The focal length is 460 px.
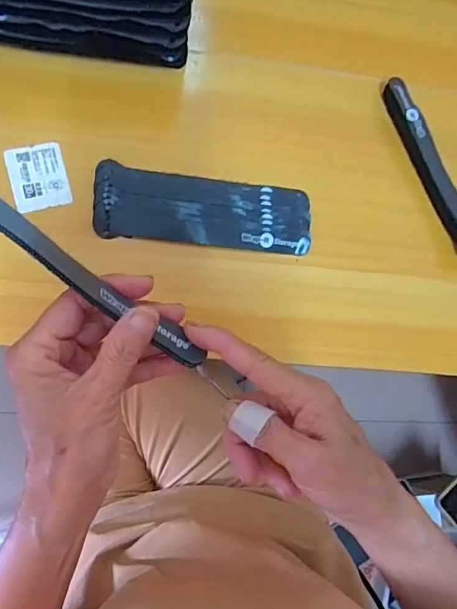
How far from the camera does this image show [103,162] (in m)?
0.42

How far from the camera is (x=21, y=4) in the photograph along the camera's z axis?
15.38 inches

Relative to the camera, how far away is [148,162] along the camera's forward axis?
0.44 metres

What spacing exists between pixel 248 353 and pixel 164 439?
0.24 m

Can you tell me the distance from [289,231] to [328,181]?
0.07 m

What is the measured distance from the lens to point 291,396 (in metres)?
0.24

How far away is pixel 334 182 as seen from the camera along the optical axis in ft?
1.55

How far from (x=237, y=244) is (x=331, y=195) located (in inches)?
4.38

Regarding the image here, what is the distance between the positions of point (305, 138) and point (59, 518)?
0.40 m

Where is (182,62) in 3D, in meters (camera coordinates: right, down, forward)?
(-0.045, -0.228, 0.455)

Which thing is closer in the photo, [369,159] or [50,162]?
[50,162]

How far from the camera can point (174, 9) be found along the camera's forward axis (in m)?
0.40

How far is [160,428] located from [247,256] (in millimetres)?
189

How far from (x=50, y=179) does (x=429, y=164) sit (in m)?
0.37

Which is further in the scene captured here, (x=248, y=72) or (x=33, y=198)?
(x=248, y=72)

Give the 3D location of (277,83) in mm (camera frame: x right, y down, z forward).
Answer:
(47, -214, 471)

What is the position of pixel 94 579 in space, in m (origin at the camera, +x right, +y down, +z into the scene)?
(-0.103, 0.210, 0.326)

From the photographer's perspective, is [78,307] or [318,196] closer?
[78,307]

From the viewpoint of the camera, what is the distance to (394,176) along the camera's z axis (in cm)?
48.6

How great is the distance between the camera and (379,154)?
48.5 centimetres

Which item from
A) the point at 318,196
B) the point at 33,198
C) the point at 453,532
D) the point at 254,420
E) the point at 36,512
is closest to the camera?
the point at 36,512

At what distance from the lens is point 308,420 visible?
24.3cm

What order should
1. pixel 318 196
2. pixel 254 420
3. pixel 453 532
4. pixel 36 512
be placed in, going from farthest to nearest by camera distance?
pixel 453 532 > pixel 318 196 > pixel 254 420 > pixel 36 512
